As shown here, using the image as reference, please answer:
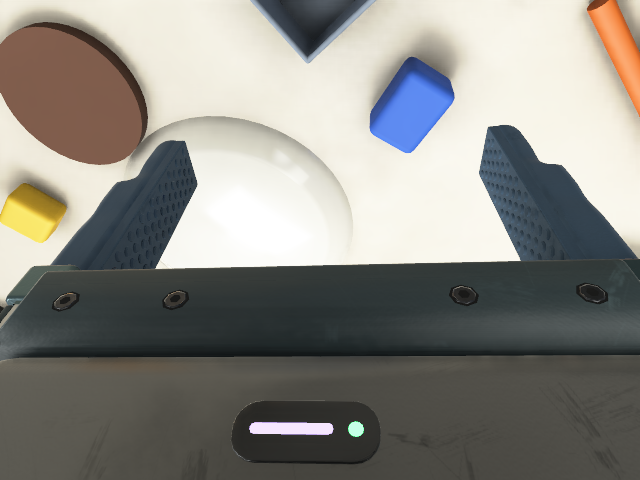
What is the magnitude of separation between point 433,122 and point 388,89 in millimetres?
33

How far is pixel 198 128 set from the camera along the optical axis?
28.4cm

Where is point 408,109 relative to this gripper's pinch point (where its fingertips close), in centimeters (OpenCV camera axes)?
(4.5, -4.2, 7.6)

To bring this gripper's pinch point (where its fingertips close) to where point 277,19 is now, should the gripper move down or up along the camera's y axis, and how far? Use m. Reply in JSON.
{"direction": "up", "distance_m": 0.079}

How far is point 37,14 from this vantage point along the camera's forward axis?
25.1 cm

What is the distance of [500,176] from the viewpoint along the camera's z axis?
0.14 meters

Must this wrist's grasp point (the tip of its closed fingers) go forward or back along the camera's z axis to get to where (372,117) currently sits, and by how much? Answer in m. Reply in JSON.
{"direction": "forward", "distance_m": 0.093}

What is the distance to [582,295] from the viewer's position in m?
0.07

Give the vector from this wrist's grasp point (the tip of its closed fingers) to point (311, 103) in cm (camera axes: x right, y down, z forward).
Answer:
(-1.1, -5.6, 10.9)

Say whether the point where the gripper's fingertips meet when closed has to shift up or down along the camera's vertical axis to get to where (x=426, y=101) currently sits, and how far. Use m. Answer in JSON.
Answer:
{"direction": "up", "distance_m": 0.045}

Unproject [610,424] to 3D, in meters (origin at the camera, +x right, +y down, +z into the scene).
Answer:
(0.036, 0.023, 0.052)

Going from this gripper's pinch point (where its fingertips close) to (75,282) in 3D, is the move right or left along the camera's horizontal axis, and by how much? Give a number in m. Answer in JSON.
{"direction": "left", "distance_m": 0.052}

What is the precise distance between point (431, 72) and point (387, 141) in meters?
0.04

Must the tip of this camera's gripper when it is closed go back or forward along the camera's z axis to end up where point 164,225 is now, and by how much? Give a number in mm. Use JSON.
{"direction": "back", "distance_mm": 21}

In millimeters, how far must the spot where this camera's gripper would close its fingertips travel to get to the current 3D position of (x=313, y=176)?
138

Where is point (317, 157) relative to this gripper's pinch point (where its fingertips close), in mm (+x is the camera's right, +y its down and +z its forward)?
(-7, -26, 135)

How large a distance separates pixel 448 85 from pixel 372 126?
0.155ft

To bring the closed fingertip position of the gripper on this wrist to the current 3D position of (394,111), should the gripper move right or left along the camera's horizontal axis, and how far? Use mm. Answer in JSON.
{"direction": "right", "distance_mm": 37}

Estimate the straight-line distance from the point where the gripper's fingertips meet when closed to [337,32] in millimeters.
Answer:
86

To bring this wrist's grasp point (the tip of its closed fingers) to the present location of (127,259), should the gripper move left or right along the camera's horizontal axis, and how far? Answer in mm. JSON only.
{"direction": "left", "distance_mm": 58}
